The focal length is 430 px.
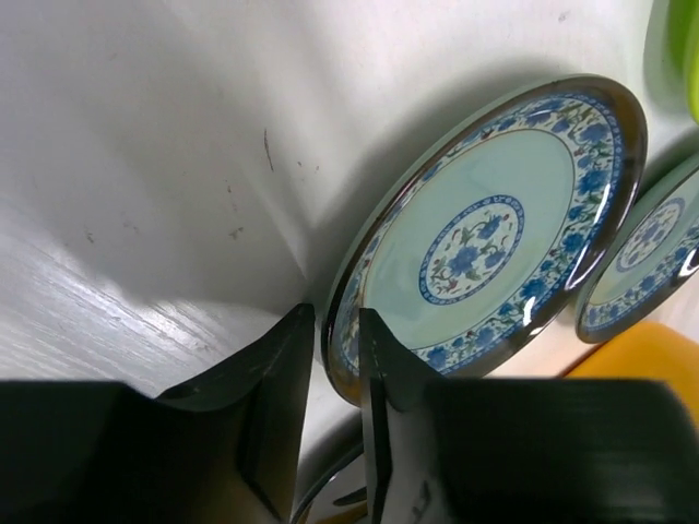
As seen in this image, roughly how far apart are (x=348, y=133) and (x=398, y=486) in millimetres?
86

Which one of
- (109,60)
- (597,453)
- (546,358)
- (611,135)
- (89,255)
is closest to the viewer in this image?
(597,453)

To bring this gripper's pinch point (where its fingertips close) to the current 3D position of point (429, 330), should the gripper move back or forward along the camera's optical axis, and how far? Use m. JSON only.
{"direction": "forward", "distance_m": 0.045}

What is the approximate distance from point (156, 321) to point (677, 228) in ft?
1.032

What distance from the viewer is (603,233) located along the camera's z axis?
0.648 feet

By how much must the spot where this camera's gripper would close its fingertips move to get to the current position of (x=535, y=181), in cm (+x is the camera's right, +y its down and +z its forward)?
(7.9, -5.0, 1.8)

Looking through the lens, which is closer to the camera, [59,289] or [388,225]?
[59,289]

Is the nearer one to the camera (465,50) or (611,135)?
(465,50)

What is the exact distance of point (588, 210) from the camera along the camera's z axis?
0.190 meters

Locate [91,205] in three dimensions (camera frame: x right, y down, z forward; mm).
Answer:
(-57, -13, 93)

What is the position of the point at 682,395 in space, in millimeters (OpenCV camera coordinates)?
(239, 93, 305)

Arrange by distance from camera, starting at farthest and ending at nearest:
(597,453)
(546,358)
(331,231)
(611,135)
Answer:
(546,358) > (611,135) > (331,231) > (597,453)

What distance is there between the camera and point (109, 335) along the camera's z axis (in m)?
0.116

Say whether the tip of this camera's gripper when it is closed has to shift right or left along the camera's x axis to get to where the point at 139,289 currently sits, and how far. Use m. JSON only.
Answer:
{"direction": "left", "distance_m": 0.049}

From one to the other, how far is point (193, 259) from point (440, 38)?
0.087 m

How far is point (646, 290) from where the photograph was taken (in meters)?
0.306

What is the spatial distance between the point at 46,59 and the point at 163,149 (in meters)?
0.025

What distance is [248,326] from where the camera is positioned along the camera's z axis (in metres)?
0.140

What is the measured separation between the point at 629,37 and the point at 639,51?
11 millimetres

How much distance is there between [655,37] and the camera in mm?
152

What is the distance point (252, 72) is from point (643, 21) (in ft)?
0.451

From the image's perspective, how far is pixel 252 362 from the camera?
9.2 centimetres

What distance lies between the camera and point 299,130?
107mm

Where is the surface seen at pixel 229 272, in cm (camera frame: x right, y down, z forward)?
(-3.4, 0.2, 12.3)

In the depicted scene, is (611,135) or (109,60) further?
(611,135)

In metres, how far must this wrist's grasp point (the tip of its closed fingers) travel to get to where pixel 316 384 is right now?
0.046

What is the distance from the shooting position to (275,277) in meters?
0.133
